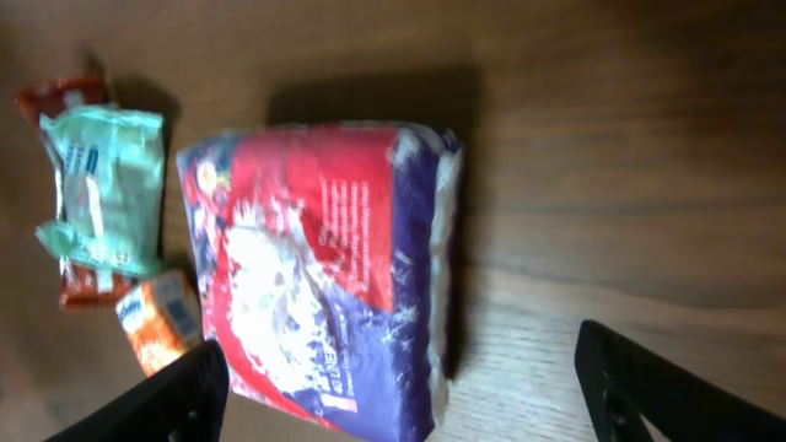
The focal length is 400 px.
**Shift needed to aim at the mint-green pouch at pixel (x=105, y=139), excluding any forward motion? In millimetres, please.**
left 174; up 16

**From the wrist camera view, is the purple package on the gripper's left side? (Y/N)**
Y

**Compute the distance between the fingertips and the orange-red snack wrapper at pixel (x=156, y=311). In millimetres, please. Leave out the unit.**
223

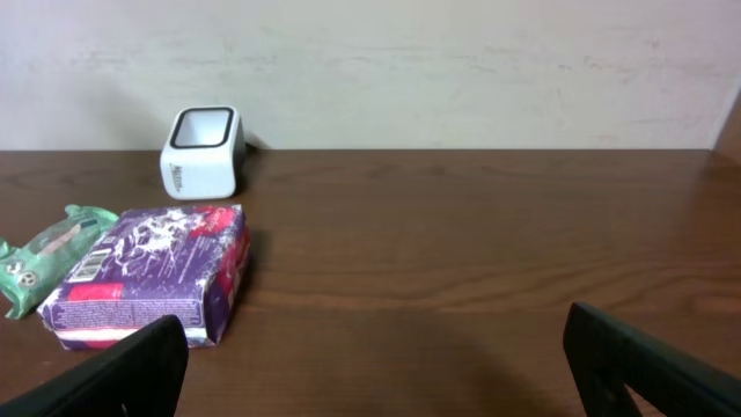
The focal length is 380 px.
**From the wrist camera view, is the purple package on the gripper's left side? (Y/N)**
Y

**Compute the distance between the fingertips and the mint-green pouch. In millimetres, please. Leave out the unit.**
360

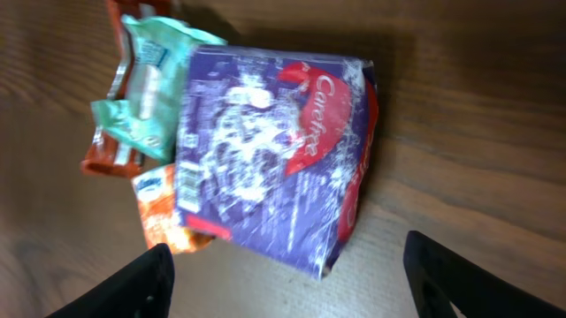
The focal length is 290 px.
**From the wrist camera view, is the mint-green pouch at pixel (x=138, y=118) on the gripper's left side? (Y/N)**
Y

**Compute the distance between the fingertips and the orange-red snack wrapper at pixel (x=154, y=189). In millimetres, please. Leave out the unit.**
173

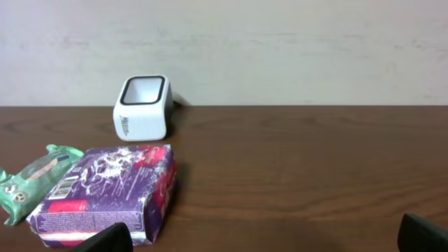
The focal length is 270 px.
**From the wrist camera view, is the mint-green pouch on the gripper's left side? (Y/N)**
Y

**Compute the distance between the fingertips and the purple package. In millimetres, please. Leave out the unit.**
242

